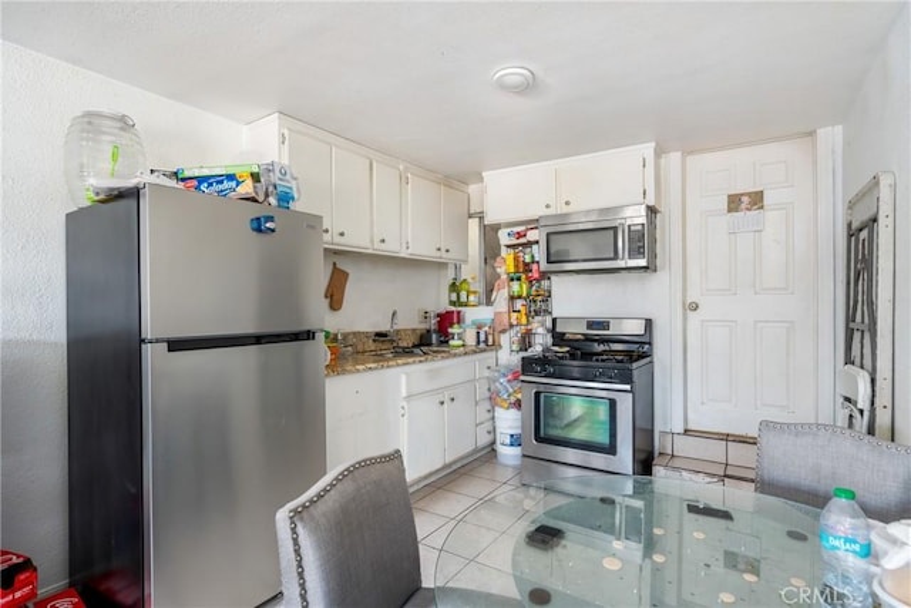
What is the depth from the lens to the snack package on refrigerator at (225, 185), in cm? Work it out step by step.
Opposite edges: (176, 182), (263, 182)
Physical size across the view ≈ 35.7 cm
Apparent size = 263 − 176 = 87 px
Focal length ≈ 460 px
Distance from the camera = focal length × physical size / apparent size = 460 × 35.7 / 87 = 188.8 cm
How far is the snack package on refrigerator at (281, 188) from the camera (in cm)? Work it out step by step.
Opposite edges: (279, 162), (279, 208)
Physical size across the view ≈ 20.7 cm
Apparent size = 208 − 162 = 46 px
Distance from the camera = focal length × physical size / apparent size = 460 × 20.7 / 46 = 207.0 cm
